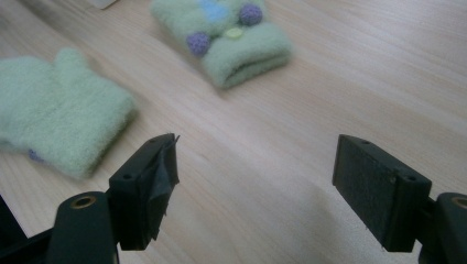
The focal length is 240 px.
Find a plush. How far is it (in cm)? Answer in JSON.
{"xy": [67, 109], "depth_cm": 14.3}
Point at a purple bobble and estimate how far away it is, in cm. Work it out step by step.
Position in the image: (250, 11)
Endpoints: (239, 14), (261, 14)
Size in pixels = 261 − 239 = 22 px
Physical size ≈ 1.6 cm
Depth = focal length × physical size ÷ size in pixels = 240 × 1.6 ÷ 22 = 17.5 cm
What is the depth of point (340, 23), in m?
0.176
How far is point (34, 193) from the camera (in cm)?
14.4
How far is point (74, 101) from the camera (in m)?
0.146
